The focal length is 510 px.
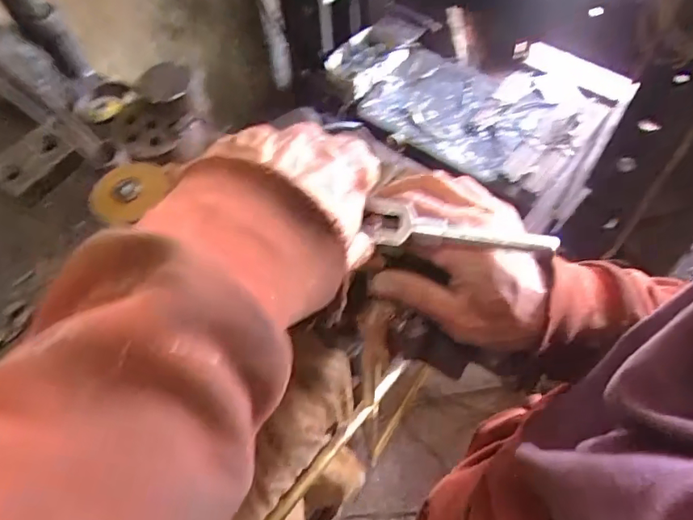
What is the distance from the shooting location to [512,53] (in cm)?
178.2

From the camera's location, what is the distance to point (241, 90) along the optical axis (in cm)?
148.0

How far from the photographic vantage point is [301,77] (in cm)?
136.8

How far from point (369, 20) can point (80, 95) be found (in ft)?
3.260

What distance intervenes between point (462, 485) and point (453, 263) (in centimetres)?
25.4

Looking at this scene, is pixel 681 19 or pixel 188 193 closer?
pixel 188 193

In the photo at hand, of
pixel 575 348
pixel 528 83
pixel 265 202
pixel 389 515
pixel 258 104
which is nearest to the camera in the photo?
pixel 265 202

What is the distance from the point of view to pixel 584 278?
13.25 inches

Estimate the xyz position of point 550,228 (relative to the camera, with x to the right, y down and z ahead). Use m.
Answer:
(0.454, -0.071, 1.130)

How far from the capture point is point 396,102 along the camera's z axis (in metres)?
1.399

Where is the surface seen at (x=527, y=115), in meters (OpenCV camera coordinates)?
(0.470, -0.373, 1.316)

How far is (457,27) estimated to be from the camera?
62.82 inches

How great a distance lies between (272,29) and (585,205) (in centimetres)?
91.8

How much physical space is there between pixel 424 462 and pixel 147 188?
1029mm

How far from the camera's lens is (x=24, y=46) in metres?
0.647

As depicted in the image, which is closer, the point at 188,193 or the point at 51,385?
the point at 51,385

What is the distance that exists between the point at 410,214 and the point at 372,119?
3.725 feet

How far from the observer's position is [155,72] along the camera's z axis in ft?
2.201

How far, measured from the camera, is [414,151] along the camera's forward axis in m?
1.316

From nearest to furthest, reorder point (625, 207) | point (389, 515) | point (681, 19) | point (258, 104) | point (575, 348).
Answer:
point (575, 348), point (681, 19), point (625, 207), point (389, 515), point (258, 104)

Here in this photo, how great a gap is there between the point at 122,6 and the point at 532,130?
99.1 centimetres

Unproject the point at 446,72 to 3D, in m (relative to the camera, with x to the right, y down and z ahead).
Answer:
(0.276, -0.520, 1.407)

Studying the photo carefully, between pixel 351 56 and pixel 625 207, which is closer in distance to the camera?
pixel 625 207
